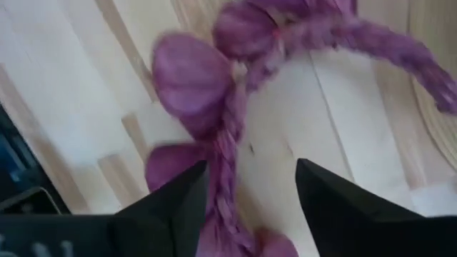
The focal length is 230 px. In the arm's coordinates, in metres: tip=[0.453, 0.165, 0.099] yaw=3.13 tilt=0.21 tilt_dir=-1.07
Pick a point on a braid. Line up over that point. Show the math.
Braid: at (230, 135)
Going straight down, the gripper lands at: (253, 130)
Error right in the picture: about -0.016 m
Error up in the picture: about 0.004 m
Picture right, in the arm's axes = (cos(yaw), sin(yaw)) = (cos(3.13), sin(3.13)) = (-1.000, 0.012)
Picture up, in the arm's axes = (-sin(yaw), cos(yaw)) = (-0.012, -1.000)
Move = error right * picture right + error up * picture up = -0.016 * (-1.000, 0.012) + 0.004 * (-0.012, -1.000) = (0.016, -0.004) m
New position = tip + move = (0.453, 0.165) + (0.016, -0.004) = (0.469, 0.161) m
Distance to move = sqrt(0.016^2 + (-0.004)^2) = 0.016 m
Lined up already (within 0.02 m)? 0.016 < 0.02, so yes
